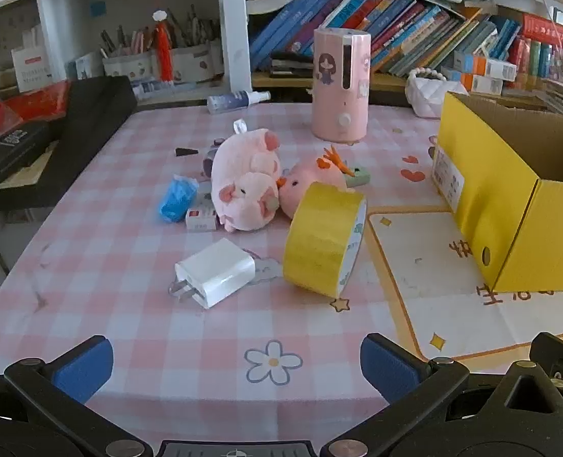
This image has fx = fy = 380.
Can you see the checked tablecloth?
=> Yes
Tell me the distance from the viewpoint to pixel (117, 11). Answer in a sentence.
=> From the viewpoint of this photo, pixel (117, 11) is 81.0 cm away.
Distance of pixel (490, 85) from the lens? Answer in a sentence.
=> The camera's distance to pixel (490, 85) comes out to 71.0 cm.
